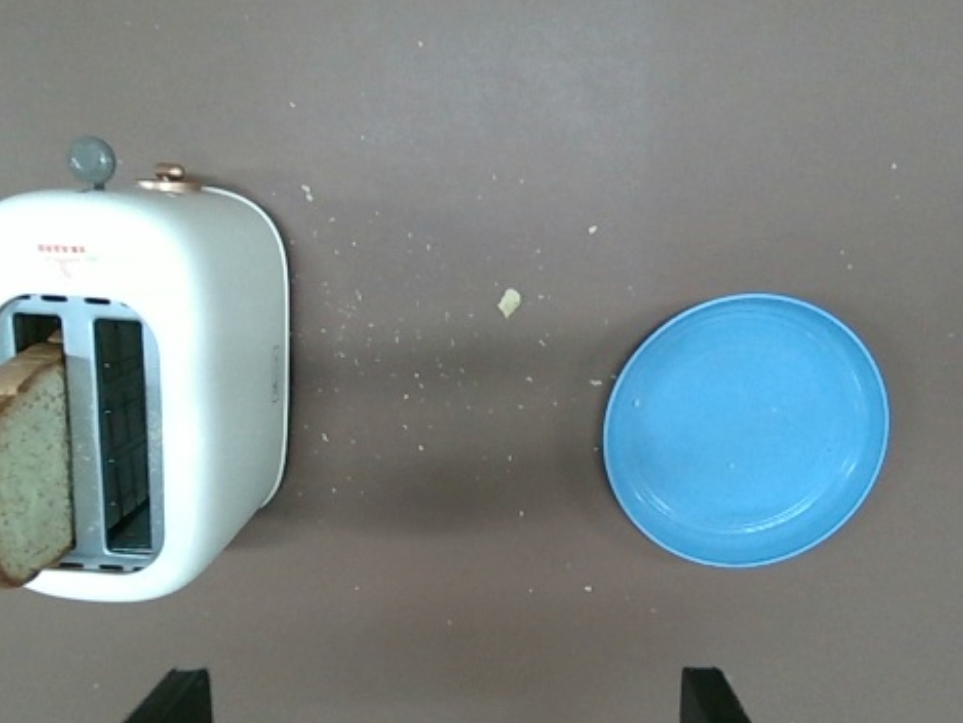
Question: In this image, would the white toaster be right or left of the blue plate located at (746, 432)?
Answer: left

Question: Looking through the camera, how would the bread slice located at (3, 448) have to move, left/right, up/down and forward/back, to end up at the white toaster located at (157, 278)? A rough figure will do.
Answer: right 2 inches, then up 3 inches, then forward 1 inch

Question: Camera-relative depth: does the blue plate located at (746, 432) move closer or farther to get to the bread slice?
Answer: closer

Question: The white toaster remains still. In the picture, must the blue plate located at (746, 432) travel down or up to get to it?
Answer: up

